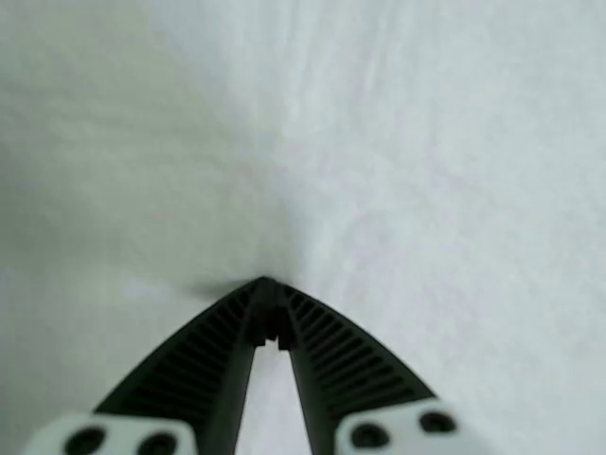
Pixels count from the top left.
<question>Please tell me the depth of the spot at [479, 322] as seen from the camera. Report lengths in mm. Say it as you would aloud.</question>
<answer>one hundred seventy millimetres</answer>
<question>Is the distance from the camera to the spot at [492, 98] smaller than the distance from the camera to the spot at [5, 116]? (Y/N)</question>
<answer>N</answer>
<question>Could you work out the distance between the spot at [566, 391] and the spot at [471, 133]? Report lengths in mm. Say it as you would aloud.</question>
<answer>one hundred thirty millimetres</answer>
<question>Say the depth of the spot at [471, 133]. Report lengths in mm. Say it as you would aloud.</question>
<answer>one hundred forty millimetres</answer>
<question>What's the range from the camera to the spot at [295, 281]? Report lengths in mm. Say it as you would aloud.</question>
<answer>one hundred fifty-three millimetres</answer>
